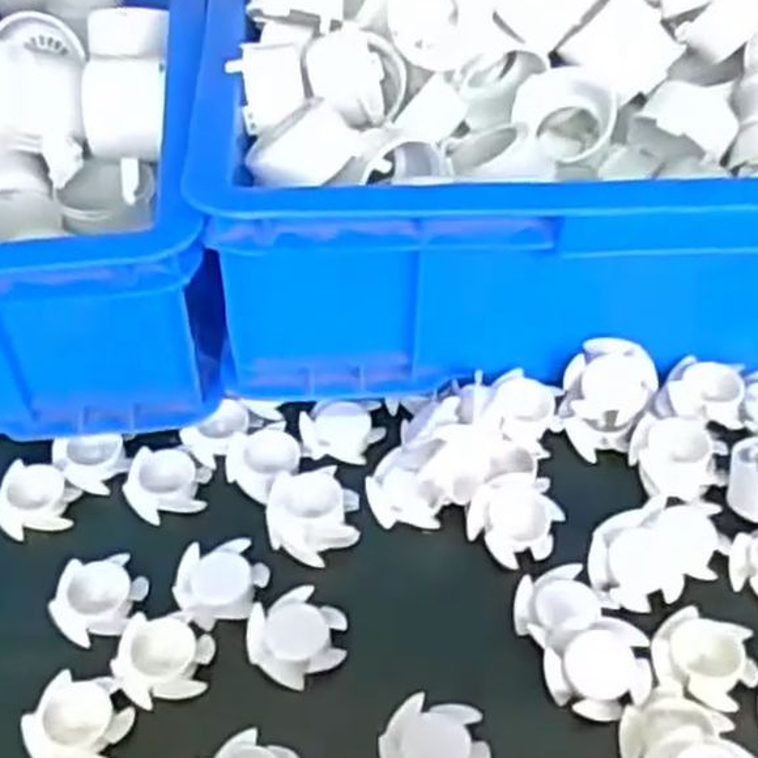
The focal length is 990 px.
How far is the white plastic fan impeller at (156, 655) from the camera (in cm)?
41.1
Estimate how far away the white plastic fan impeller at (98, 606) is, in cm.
43.4
